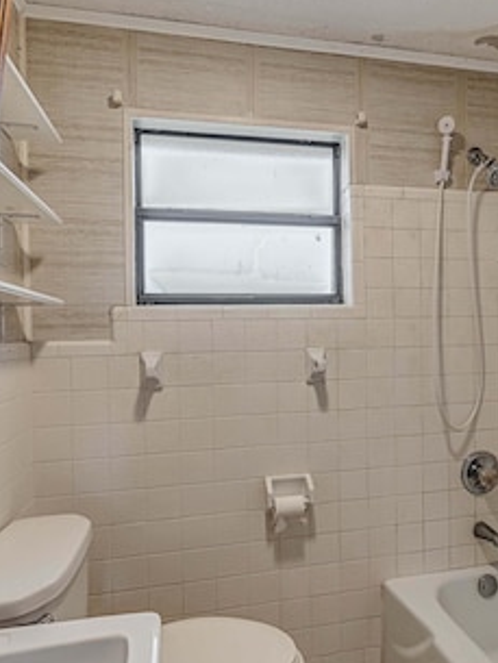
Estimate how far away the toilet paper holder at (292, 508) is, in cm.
184.9
